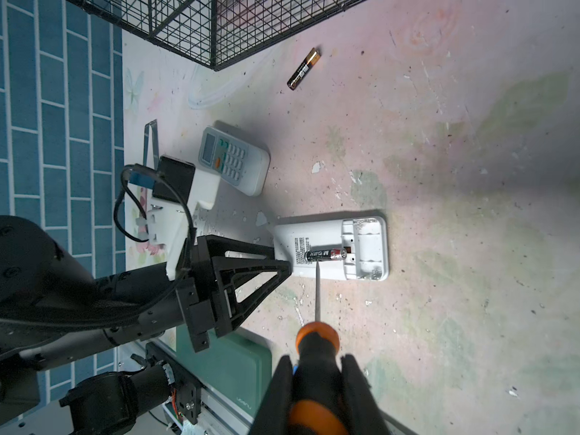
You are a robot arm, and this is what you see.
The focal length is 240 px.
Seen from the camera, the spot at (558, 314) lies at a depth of 14 centimetres.
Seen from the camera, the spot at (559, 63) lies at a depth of 14 centimetres.
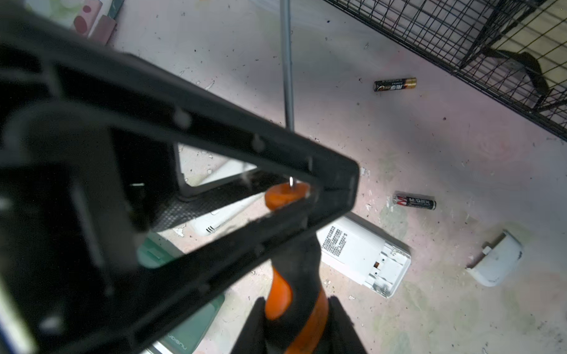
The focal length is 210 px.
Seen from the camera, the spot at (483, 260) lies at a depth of 21 centimetres.
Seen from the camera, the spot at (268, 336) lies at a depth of 7 centimetres.
